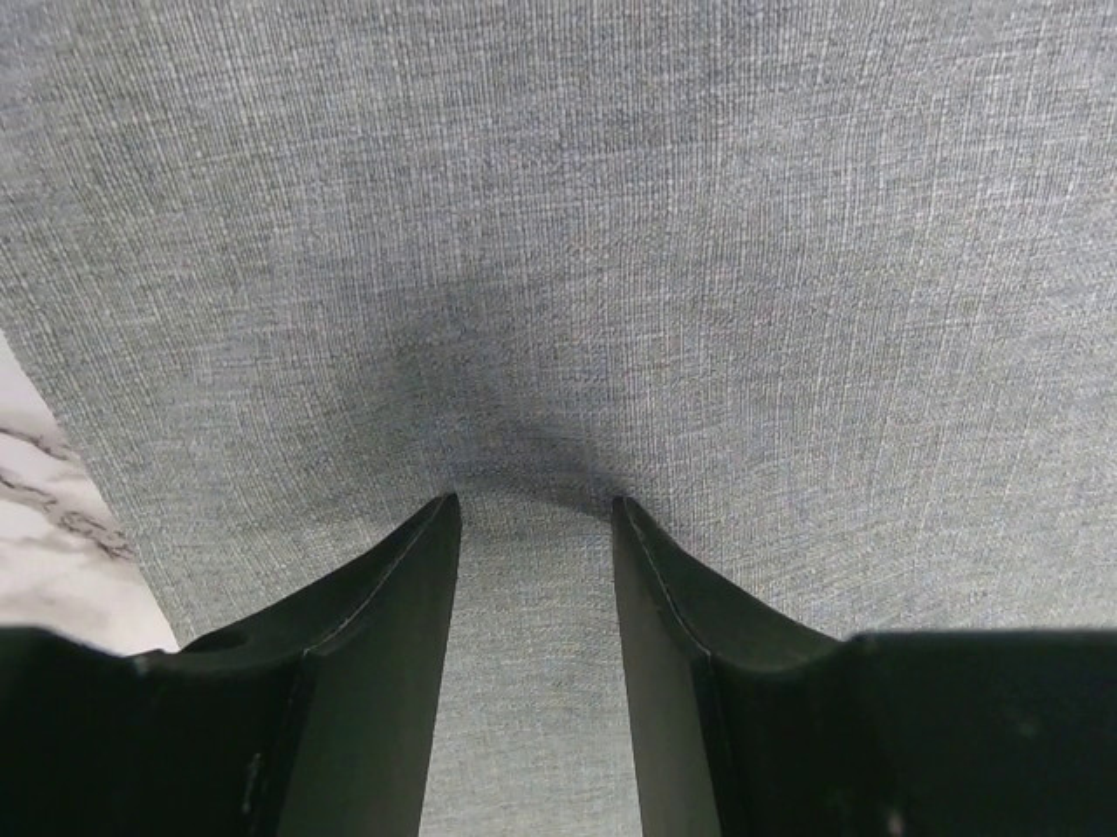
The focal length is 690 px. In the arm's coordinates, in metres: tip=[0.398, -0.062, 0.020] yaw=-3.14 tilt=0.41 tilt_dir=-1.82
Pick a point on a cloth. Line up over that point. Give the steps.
Cloth: pixel (746, 265)
Going straight down, the gripper lands at: (533, 506)
Gap right in the picture: about 0.042 m
Gap up in the picture: about 0.053 m
Picture right, in the arm's axes = (cos(yaw), sin(yaw)) = (cos(-3.14), sin(-3.14)) = (-1.000, -0.002)
Picture up, in the arm's axes = (-sin(yaw), cos(yaw)) = (0.002, -1.000)
Move = gap right * picture right + gap up * picture up = 0.042 * (-1.000, -0.002) + 0.053 * (0.002, -1.000) = (-0.042, -0.053) m
New position = tip + move = (0.398, -0.062) + (-0.042, -0.053) = (0.356, -0.115) m
Distance to move = sqrt((-0.042)^2 + (-0.053)^2) = 0.068 m
Lined up before moving (within 0.02 m)? 0.068 >= 0.02, so no
